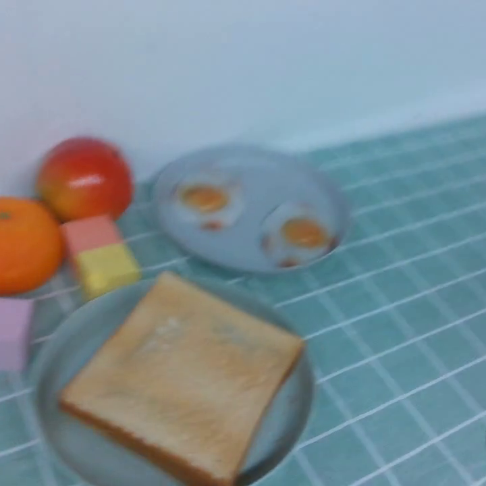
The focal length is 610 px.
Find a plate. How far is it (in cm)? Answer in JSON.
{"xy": [106, 464], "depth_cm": 37.2}
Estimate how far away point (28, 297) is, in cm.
46.6
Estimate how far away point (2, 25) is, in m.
0.43
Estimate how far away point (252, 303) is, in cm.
48.2
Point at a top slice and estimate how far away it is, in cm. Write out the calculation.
Location: (175, 387)
Edge pixels: (139, 453), (219, 299)
Apparent size = √((219 - 139)² + (453 - 299)²) = 174 px
Actual size ≈ 11.1 cm
Depth = focal length × actual size / apparent size = 610 × 11.1 / 174 = 38.9 cm
